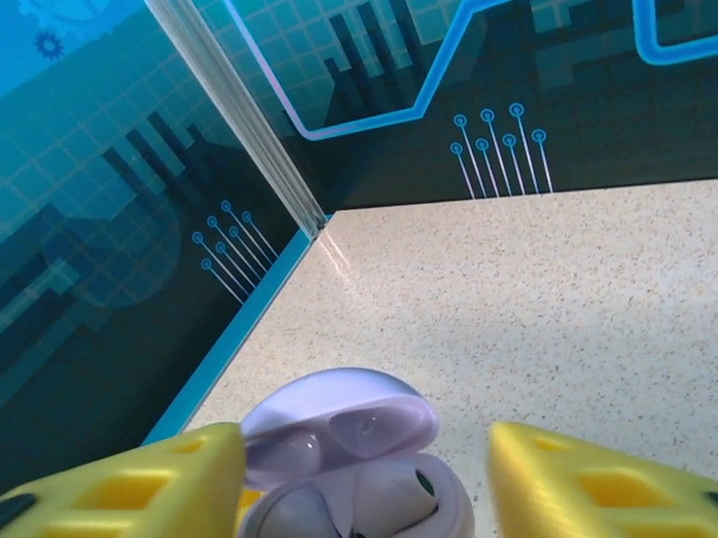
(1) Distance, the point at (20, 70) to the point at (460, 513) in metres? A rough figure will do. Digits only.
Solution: 0.66
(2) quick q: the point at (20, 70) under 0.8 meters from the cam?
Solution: Yep.
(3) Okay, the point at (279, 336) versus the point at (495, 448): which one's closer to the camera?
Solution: point at (495, 448)
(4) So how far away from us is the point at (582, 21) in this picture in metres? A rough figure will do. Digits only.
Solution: 0.46
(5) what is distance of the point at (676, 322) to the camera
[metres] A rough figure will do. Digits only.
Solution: 0.41
